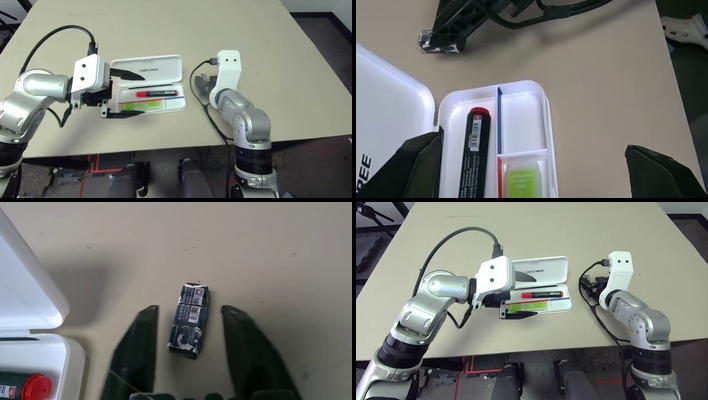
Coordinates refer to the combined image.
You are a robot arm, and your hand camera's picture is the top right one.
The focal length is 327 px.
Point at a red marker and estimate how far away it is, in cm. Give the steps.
Position in the image: (466, 186)
Opposite edges: (459, 194), (483, 197)
Size in pixels = √((483 − 459)² + (197 − 194)²) = 24 px
Physical size ≈ 1.6 cm
Depth = focal length × physical size ÷ size in pixels = 327 × 1.6 ÷ 24 = 21.8 cm
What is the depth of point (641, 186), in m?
0.107
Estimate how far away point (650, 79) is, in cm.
24.5
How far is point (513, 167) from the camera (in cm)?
22.6
